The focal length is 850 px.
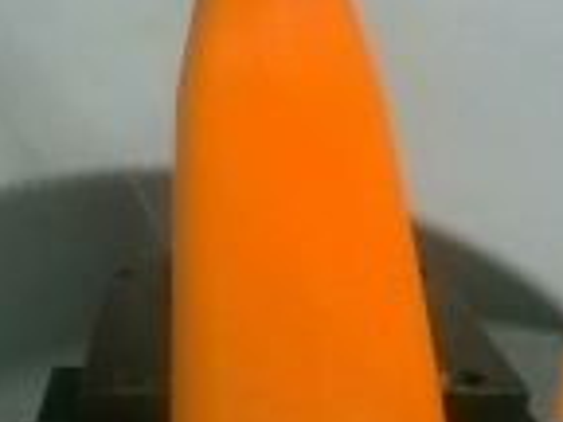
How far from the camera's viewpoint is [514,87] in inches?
8.72

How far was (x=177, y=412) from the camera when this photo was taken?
0.07 m

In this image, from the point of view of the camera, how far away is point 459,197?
20.1 cm

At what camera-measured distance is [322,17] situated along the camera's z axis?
0.10m

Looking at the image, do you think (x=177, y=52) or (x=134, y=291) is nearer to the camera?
(x=134, y=291)

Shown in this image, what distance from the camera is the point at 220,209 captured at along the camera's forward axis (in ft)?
0.27

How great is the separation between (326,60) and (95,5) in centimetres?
17.5

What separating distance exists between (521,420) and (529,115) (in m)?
0.15

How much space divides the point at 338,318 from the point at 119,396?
21mm

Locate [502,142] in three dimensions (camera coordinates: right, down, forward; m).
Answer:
(0.052, -0.016, 0.211)

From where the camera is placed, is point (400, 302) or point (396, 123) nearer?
point (400, 302)

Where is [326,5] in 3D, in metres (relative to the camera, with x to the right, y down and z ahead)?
(0.005, -0.023, 0.097)

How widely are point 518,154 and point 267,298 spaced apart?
14.4 cm

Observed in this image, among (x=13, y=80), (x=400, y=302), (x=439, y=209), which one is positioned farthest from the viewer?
(x=13, y=80)

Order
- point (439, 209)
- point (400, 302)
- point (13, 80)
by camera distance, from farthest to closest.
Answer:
point (13, 80) > point (439, 209) > point (400, 302)

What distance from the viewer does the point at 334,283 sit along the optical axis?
79 mm

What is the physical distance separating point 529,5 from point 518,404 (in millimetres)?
181

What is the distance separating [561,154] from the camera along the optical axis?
0.680ft

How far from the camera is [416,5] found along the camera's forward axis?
0.24 metres

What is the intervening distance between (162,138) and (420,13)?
7.9 centimetres

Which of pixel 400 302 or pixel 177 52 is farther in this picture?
pixel 177 52

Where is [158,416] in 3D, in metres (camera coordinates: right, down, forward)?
(-0.011, 0.019, 0.077)

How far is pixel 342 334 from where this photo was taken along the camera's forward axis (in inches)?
3.00
